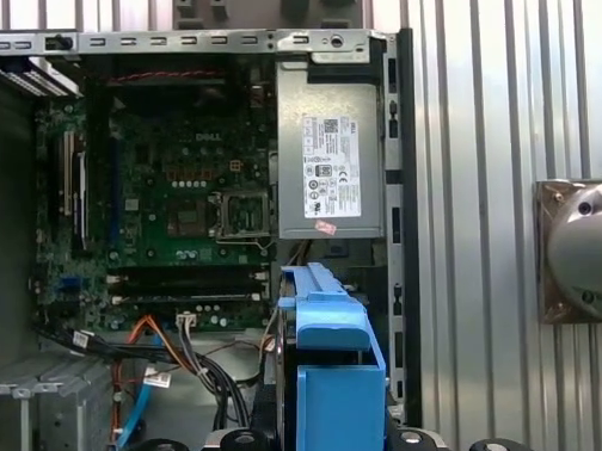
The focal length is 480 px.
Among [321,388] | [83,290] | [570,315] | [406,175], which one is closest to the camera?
[321,388]

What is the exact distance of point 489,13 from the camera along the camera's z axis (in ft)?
1.76

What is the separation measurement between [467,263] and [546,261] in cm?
8.5

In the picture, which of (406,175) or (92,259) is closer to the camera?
(406,175)

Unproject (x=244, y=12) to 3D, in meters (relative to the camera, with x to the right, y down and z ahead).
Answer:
(-0.062, -0.232, 0.513)

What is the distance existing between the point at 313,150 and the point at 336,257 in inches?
7.00

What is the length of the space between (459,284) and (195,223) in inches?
11.58

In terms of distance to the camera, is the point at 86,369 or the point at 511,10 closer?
the point at 86,369

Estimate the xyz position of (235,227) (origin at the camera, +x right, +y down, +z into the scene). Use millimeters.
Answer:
(-68, 2, 491)

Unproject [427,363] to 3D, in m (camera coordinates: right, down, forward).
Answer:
(0.138, 0.151, 0.522)

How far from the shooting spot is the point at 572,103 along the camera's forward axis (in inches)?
21.20

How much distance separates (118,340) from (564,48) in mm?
583

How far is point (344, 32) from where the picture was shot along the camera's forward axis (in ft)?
1.15

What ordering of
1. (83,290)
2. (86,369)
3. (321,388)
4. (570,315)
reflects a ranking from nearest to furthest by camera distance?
(321,388)
(86,369)
(83,290)
(570,315)

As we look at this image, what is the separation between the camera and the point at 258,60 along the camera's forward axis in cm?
36.0

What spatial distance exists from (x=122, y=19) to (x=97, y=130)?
0.509ft

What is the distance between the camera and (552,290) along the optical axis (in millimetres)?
521

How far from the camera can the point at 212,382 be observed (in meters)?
0.43

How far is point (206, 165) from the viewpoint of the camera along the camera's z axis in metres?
0.49

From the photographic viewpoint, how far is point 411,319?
34.9 cm

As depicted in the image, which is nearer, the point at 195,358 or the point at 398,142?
the point at 398,142

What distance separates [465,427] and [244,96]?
423 millimetres

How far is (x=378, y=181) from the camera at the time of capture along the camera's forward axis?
0.36m
